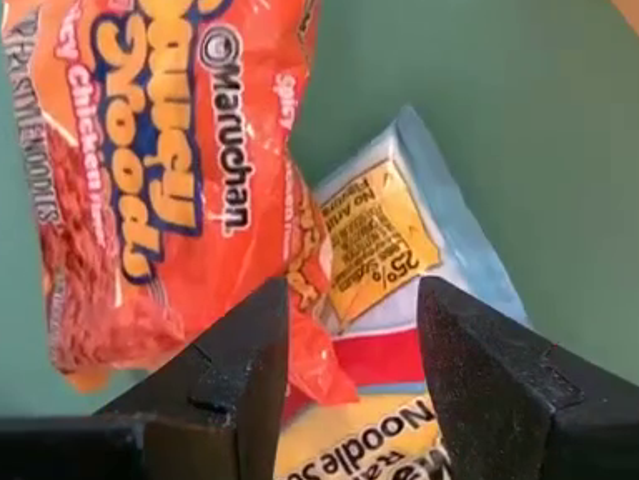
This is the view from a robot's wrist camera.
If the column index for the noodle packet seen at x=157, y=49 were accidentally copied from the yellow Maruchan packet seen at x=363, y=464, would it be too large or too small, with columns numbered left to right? too large
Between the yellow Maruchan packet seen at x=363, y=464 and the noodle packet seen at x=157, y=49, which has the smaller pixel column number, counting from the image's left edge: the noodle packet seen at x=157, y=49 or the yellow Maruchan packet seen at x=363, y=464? the noodle packet
